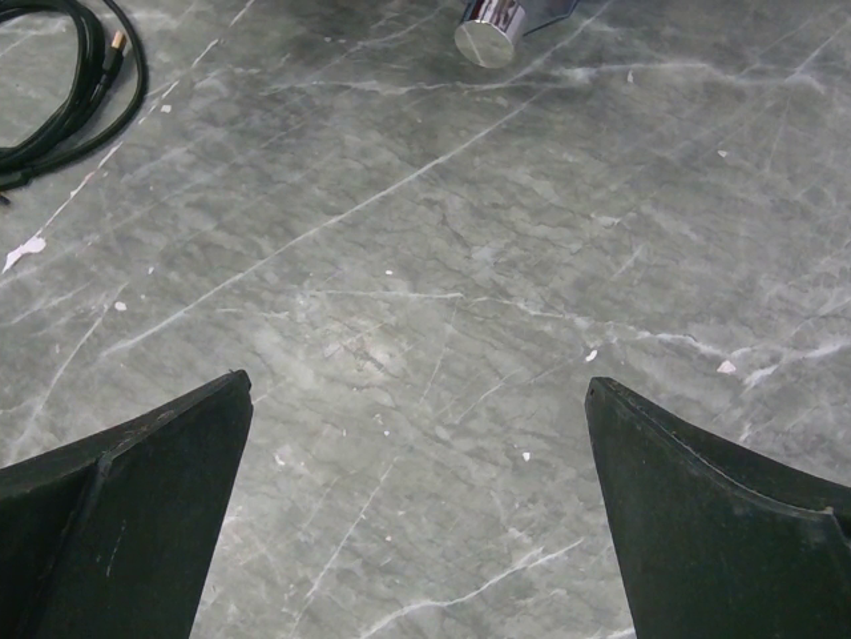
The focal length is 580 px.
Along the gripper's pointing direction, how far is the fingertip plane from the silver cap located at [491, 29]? 220 mm
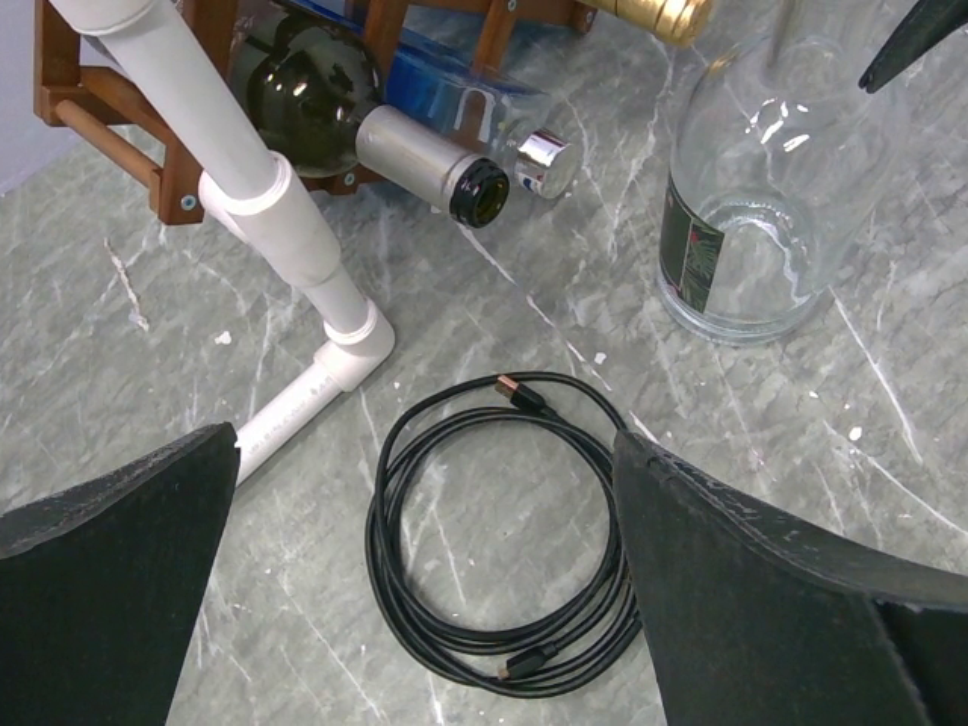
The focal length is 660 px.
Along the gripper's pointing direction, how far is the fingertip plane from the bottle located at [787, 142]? 151 mm
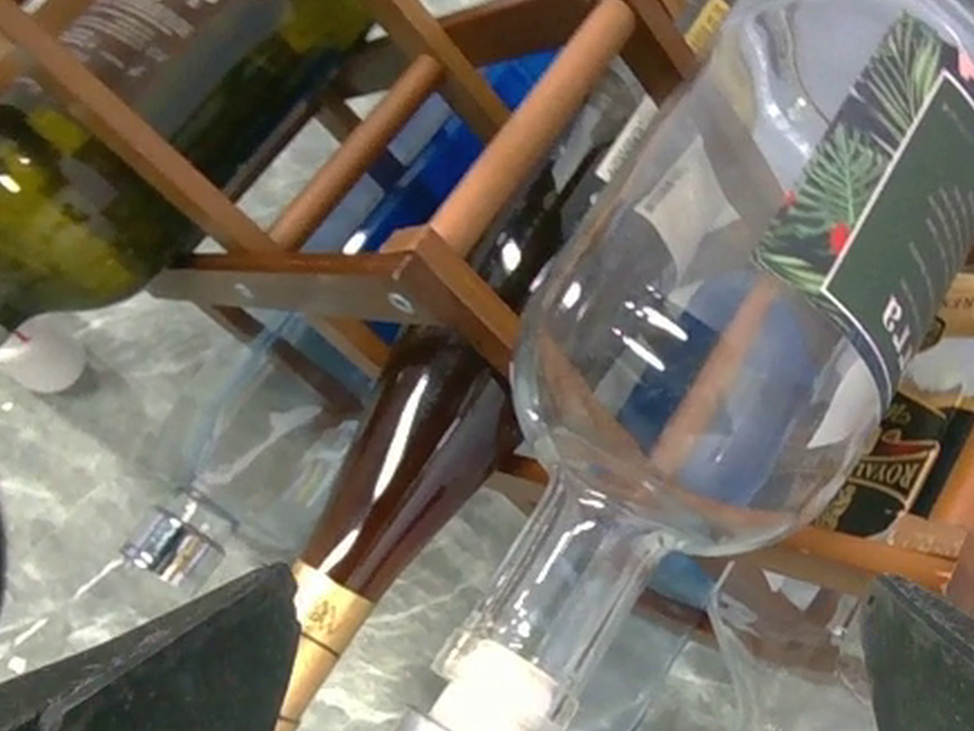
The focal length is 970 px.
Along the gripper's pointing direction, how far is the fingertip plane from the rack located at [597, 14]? 203 mm
